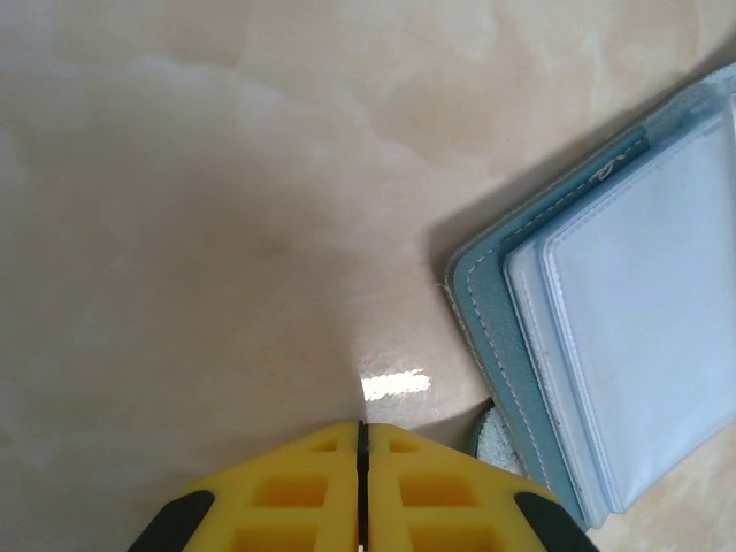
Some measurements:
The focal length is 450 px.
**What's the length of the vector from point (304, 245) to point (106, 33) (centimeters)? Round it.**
Approximately 4 cm

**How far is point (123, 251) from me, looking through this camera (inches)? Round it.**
Approximately 3 in

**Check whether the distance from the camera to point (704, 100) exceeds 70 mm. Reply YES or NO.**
YES

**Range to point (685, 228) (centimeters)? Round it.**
Approximately 10 cm

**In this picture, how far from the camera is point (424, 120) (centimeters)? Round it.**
Approximately 8 cm

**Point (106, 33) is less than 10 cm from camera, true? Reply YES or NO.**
YES

